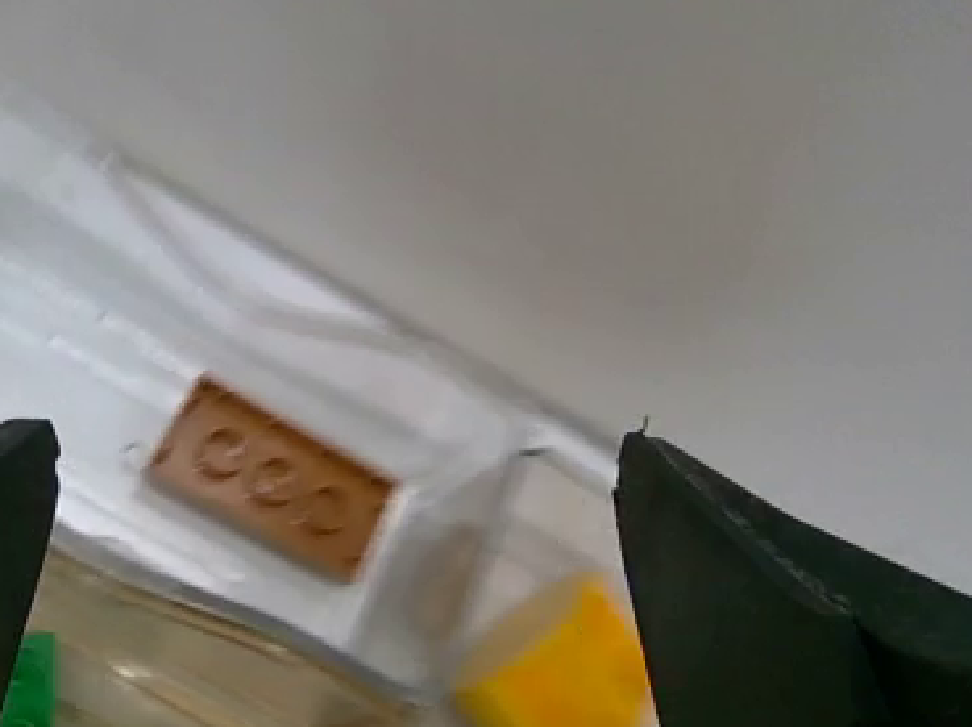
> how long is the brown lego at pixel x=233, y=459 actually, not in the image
6.3 cm.
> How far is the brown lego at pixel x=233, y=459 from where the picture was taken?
27.9 cm.
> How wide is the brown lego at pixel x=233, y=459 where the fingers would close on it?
3.1 cm.
